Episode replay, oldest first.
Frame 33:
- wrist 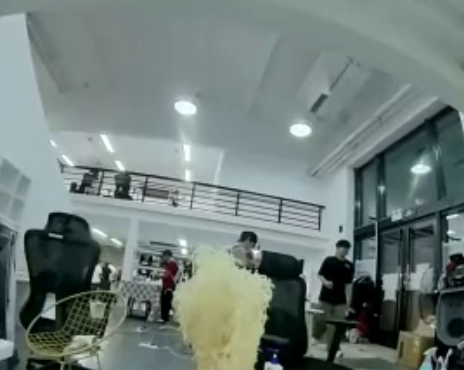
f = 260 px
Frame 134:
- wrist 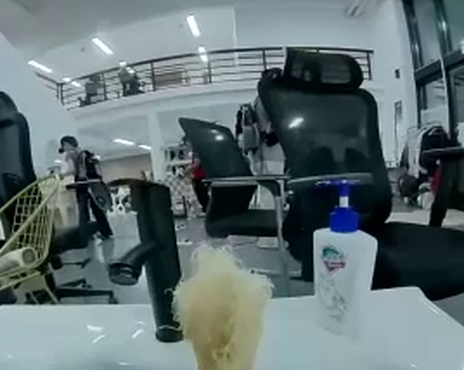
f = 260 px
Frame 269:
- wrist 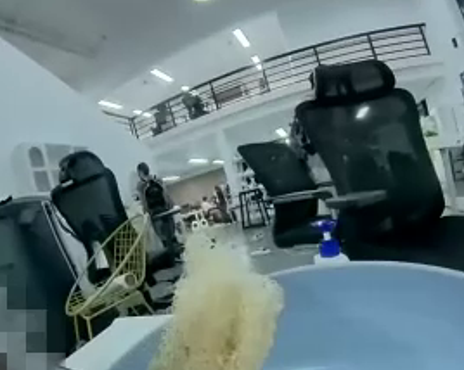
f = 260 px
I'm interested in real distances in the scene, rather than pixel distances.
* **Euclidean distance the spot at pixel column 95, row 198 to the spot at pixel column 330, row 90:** 122 cm
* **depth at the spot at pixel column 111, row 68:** 642 cm
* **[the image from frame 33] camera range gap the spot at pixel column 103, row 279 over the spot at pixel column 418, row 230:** 122 cm
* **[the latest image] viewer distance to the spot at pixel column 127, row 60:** 627 cm
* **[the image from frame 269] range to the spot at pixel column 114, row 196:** 130 cm
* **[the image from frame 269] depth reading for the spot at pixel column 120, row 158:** 413 cm
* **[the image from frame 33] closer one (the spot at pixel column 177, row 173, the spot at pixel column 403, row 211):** the spot at pixel column 403, row 211
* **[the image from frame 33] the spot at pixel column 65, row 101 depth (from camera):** 623 cm
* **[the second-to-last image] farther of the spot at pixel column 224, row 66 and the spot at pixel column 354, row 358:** the spot at pixel column 224, row 66
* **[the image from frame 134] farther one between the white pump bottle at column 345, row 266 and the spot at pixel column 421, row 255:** the spot at pixel column 421, row 255
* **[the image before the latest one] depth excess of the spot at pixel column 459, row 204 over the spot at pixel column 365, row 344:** 313 cm
